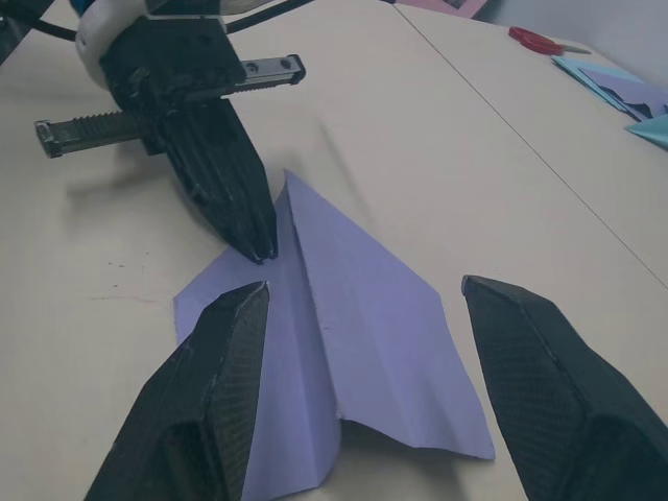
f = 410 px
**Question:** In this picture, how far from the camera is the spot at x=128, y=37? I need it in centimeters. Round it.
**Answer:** roughly 16 cm

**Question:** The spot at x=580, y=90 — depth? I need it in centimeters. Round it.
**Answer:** roughly 53 cm

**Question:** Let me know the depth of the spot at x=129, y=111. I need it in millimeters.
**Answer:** roughly 171 mm

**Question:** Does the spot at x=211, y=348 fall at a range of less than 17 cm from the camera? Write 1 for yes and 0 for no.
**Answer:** 1

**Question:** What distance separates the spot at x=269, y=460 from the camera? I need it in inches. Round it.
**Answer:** roughly 5 in

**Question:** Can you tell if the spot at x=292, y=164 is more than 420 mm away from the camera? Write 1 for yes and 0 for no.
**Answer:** 0

